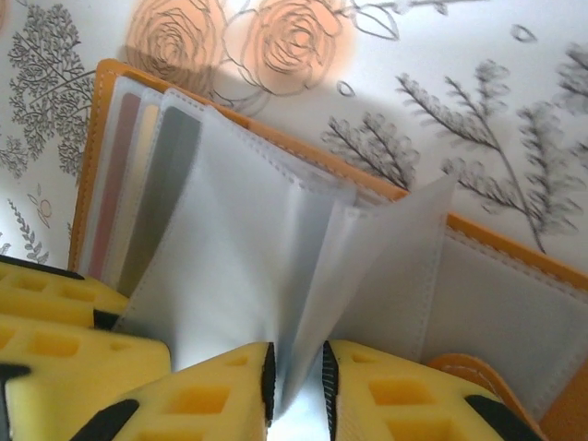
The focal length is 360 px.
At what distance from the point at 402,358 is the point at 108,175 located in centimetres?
10.4

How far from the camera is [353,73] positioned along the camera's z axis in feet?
0.285

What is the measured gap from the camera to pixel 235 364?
7.7cm

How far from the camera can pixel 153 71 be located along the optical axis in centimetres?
11.5

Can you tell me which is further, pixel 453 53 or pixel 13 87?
pixel 13 87

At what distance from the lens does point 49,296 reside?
0.099 meters

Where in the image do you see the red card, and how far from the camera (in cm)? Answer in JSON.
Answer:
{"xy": [116, 174], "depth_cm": 11.6}

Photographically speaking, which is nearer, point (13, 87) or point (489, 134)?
point (489, 134)

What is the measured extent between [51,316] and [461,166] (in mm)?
110

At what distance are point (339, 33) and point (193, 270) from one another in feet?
0.240

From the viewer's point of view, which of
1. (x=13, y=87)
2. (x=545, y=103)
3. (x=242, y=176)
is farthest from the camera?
(x=13, y=87)

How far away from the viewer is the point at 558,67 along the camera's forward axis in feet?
0.226

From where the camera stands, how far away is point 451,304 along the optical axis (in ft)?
0.257

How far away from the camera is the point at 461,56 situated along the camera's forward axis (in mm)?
76

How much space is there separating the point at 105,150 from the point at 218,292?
0.203ft

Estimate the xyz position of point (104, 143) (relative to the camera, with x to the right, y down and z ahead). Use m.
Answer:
(-0.062, -0.025, 0.117)

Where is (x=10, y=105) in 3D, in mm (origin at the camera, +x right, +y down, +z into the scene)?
(-121, -49, 153)

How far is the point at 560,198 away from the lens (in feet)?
0.234
